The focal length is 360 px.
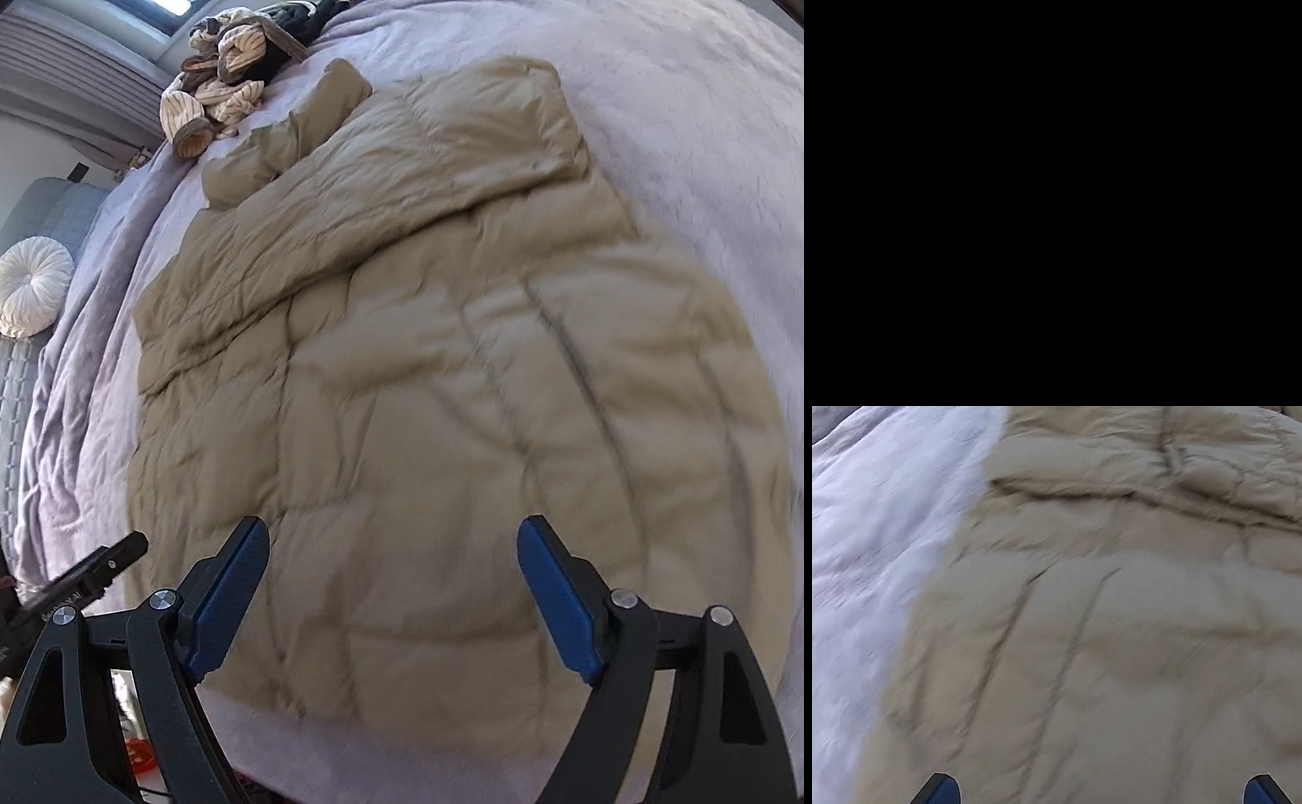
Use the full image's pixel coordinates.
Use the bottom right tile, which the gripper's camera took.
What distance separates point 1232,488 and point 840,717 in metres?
0.312

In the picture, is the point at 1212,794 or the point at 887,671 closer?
the point at 1212,794

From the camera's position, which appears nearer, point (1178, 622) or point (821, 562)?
point (1178, 622)

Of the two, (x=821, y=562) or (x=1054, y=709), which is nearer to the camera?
(x=1054, y=709)

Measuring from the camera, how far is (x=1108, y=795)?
0.449 ft

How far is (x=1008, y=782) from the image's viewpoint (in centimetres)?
14.5

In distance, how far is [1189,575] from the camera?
20.0 centimetres

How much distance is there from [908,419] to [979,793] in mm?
438

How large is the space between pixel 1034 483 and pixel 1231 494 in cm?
14.0

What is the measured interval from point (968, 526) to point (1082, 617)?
123mm

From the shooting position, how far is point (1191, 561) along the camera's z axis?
0.208 m

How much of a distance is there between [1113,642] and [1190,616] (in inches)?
1.76

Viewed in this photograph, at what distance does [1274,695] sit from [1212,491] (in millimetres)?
147

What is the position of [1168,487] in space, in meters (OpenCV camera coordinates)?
(0.075, -0.086, 0.238)

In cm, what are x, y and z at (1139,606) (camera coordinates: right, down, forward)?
(4.3, 0.0, 18.8)

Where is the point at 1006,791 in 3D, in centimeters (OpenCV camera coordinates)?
(-2.4, 8.1, 14.2)

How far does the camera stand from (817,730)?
0.200 meters

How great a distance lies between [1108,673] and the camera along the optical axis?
0.167 m

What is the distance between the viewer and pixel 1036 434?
27.6cm

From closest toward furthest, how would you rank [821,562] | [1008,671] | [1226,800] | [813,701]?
[1226,800], [1008,671], [813,701], [821,562]

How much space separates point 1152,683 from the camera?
16.3 cm

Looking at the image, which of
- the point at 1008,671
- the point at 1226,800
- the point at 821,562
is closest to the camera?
the point at 1226,800

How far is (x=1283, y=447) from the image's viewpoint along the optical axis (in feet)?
0.773
